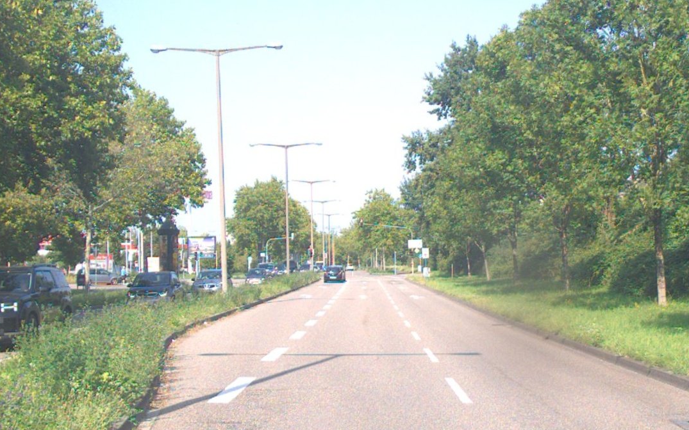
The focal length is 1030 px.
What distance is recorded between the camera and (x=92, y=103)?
40.8m

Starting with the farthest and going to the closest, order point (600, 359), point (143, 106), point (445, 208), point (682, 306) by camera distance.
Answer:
1. point (143, 106)
2. point (445, 208)
3. point (682, 306)
4. point (600, 359)

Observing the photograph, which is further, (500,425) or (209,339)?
(209,339)

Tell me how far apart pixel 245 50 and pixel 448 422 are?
33386 millimetres

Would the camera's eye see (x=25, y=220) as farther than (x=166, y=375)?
Yes

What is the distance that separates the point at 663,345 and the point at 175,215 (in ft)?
190

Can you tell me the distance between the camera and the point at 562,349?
68.1 ft

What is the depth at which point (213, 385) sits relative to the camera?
14137mm

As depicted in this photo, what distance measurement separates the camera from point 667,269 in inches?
1393

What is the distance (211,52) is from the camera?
42398mm

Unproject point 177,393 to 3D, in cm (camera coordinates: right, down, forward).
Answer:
(-210, 216, 1315)

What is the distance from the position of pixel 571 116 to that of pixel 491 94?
1528 cm

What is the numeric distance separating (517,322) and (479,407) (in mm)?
18542

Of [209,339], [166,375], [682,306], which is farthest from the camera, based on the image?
[682,306]

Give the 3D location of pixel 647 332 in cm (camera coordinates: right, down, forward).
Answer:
(590, 218, 1979)

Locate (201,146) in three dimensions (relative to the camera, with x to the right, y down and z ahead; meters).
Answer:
(-9.67, -4.38, 71.19)

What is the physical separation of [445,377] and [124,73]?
96.2 ft

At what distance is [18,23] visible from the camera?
27707mm

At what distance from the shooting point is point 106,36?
1609 inches

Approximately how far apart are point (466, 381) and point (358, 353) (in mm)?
5317

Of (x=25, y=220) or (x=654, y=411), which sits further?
(x=25, y=220)

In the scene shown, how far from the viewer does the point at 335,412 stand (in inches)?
442

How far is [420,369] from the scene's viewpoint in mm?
16546
